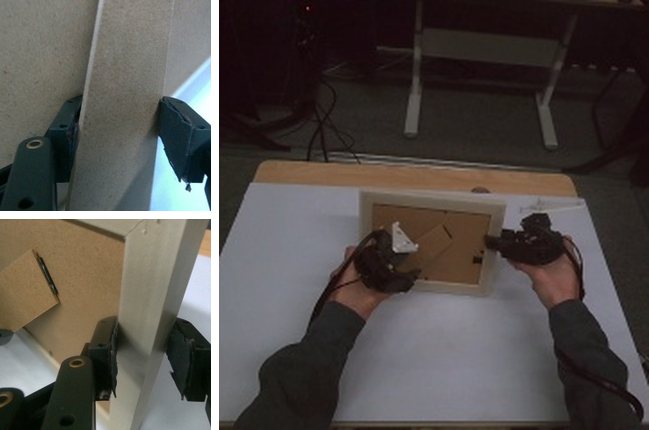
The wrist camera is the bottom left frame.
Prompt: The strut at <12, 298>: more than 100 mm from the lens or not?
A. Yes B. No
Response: A

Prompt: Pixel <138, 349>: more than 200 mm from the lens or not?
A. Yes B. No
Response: B

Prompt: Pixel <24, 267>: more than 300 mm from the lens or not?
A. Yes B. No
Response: B

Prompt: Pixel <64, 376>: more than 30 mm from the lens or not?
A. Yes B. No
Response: A

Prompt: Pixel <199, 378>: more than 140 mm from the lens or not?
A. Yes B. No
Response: B

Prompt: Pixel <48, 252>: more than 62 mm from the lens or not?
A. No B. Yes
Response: B

